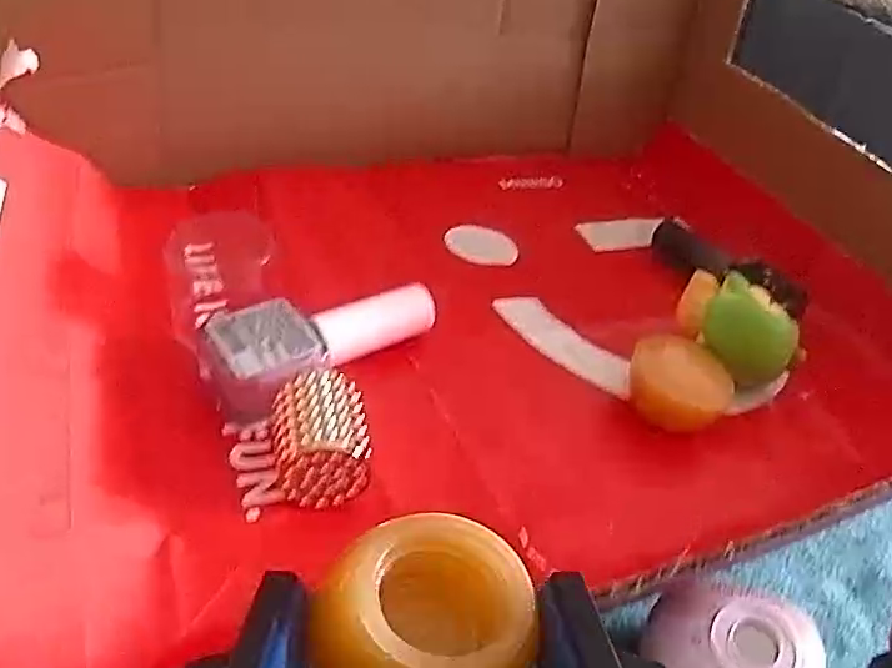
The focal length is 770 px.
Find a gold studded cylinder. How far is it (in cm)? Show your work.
Position in the image: (316, 410)
Endpoints: (309, 372), (332, 506)
Size in pixels = sqrt((332 - 309)**2 + (506 - 372)**2) = 136 px
True size ~ 3.8 cm
Distance from the camera = focal length * true size / size in pixels = 770 * 3.8 / 136 = 21.5 cm
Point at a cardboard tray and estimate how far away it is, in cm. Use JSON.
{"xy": [213, 33], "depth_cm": 29.6}
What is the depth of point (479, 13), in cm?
33.2
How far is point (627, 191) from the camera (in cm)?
38.9
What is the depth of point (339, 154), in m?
0.359
